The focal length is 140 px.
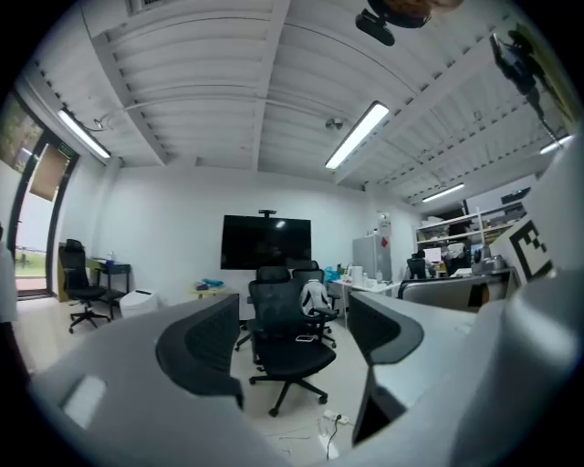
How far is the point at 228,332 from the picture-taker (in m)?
0.067

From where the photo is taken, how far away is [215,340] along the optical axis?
0.182 ft

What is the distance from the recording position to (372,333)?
0.055m

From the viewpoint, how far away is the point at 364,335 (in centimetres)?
6.1

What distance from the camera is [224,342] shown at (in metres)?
0.062

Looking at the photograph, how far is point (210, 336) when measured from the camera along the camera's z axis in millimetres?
53

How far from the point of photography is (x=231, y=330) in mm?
70
